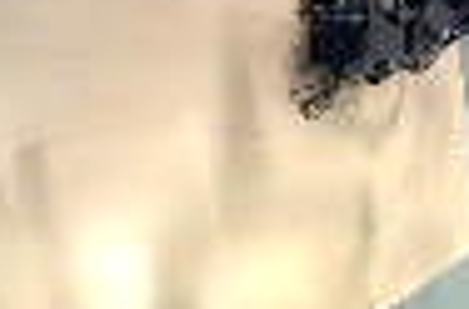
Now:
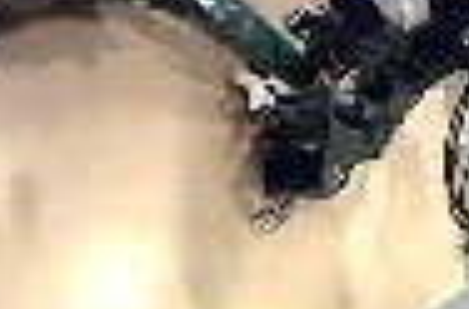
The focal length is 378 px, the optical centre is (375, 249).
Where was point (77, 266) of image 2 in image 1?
[87, 220]
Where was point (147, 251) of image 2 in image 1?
[161, 203]
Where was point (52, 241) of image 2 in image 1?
[60, 194]
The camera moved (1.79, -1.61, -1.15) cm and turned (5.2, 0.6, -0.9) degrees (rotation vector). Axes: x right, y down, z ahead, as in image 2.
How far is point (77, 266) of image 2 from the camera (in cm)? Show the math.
Match in image 1: (87, 220)
Lens distortion: too large to triangulate
Depth by eye ≈ 23.6 cm
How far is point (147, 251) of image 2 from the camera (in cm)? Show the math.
Match in image 1: (161, 203)
Lens distortion: too large to triangulate
Depth by eye ≈ 28.1 cm
